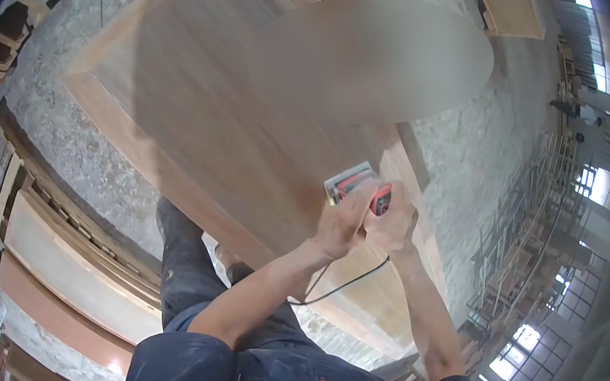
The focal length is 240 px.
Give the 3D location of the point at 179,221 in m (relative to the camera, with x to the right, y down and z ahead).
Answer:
(-0.344, 0.079, 0.602)

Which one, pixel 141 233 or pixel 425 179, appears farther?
pixel 425 179

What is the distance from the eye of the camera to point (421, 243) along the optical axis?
0.738 m

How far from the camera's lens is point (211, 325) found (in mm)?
265

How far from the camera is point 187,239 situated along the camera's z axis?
1.859 ft

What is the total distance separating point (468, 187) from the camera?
2.012 m

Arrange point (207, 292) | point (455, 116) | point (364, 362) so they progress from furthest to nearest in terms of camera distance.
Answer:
point (364, 362) > point (455, 116) > point (207, 292)

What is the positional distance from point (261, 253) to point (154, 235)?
820 mm

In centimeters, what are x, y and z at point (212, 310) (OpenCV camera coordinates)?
(-12.6, 16.0, 28.4)

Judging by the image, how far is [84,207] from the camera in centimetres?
81.2

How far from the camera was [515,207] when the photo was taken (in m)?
2.938

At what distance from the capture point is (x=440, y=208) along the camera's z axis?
6.290ft

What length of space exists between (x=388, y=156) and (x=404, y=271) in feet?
0.933

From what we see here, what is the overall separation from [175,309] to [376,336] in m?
0.791

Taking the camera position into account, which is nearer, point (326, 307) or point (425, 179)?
point (326, 307)

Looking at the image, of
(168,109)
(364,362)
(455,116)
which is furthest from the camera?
(364,362)

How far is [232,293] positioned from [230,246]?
5.56 inches

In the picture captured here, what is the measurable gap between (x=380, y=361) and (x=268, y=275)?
312.0 centimetres

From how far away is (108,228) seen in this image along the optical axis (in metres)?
0.900

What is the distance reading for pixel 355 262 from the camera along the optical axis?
627 millimetres

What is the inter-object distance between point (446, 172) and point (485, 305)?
14.757 ft

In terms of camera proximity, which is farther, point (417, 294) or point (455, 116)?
point (455, 116)

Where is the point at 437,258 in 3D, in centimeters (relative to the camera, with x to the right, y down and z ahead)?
(51.4, 25.2, 81.7)
